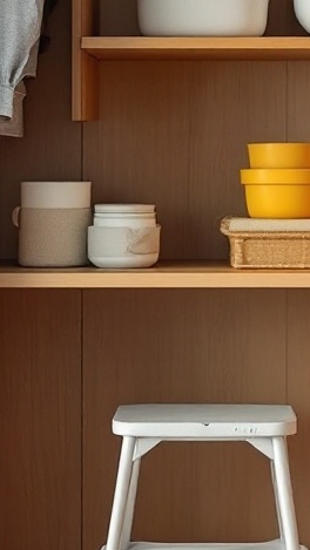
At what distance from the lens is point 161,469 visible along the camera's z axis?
3.00 meters

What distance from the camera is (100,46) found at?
2599 mm

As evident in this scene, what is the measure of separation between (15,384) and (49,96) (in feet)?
2.18

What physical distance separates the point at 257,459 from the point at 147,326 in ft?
1.30

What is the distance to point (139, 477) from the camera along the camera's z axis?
3.00 meters

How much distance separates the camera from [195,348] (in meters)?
2.98

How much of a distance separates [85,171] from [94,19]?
13.8 inches

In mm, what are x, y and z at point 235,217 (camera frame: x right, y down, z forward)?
(173, -124, 2771)

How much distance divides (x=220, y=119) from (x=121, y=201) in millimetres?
294

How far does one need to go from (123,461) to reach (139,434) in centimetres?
6

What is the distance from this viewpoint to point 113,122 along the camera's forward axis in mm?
2938

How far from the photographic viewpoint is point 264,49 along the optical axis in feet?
8.58

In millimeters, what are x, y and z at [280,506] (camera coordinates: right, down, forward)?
(253, 464, 2641)

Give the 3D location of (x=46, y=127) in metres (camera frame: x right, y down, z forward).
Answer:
(-0.25, -0.34, 2.95)

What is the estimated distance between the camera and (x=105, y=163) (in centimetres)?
295

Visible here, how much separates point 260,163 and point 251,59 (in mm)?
289

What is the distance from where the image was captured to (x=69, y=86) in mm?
2932

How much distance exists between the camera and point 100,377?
2.99 metres
